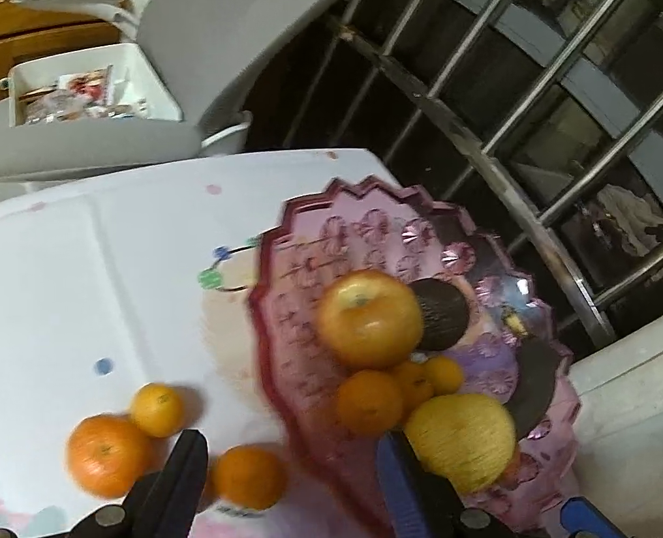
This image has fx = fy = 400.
what is distance of the point at column 446, row 271 to the camera
Report lengths in m. Roughly is fine. -> around 0.35 m
How far from the camera would you say the point at column 547, row 204 is? Report lengths in m. Roughly is fine. -> around 0.45 m
What's the depth of the point at column 268, row 174 in this frame? Report lengths in m. Roughly is fine. -> around 0.37 m
Let me know the depth of the point at column 371, row 501. Report lengths in m. Roughly is fine. -> around 0.17 m
Is the point at column 66, row 435 nearer to the point the photo was taken from than the point at column 457, row 192? -> yes
Can you tell how far the point at column 62, row 272 is from the camera? Report lengths in m. Roughly is fine. -> around 0.23 m
Now find how far the point at column 268, row 174 is from the point at column 457, row 192. Report lengths in m. Roughly is fine. -> around 0.28 m
